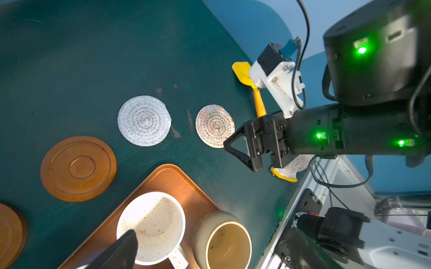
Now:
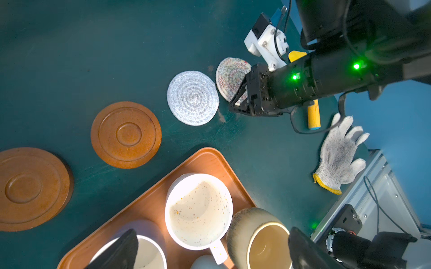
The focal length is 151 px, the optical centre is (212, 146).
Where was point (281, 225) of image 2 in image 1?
[235, 223]
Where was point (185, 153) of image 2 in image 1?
[144, 173]
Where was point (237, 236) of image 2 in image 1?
[198, 242]
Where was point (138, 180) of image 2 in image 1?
[98, 210]
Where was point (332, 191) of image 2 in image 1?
[290, 180]
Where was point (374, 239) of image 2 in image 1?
[327, 216]
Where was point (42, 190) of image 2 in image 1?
out of view
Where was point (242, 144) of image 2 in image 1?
[200, 154]
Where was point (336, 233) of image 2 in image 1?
[299, 217]
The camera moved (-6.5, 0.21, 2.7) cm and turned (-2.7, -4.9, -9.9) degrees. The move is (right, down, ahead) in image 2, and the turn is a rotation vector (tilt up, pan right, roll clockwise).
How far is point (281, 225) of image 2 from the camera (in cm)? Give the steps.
Same point in image 1: (235, 223)
Lens distortion: small, but non-square pixels can throw off triangulation
Depth ≈ 23.5 cm
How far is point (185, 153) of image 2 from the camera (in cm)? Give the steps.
Same point in image 1: (144, 173)
Lens distortion: small
Without the rotation = (144, 173) rotated by (2.7, 4.9, 9.9) degrees = (156, 154)
Shift in x = 156 - 185 = -29 px
Pixels from centre = 156 - 212 = -56 px
Depth = (focal length × move right - pixels from centre × move ahead) / shift = (151 × (-6.5) - (-56) × 2.7) / (-29) = (-981.5 - (-151.2)) / (-29) = -830.3 / (-29) = 28.6 cm
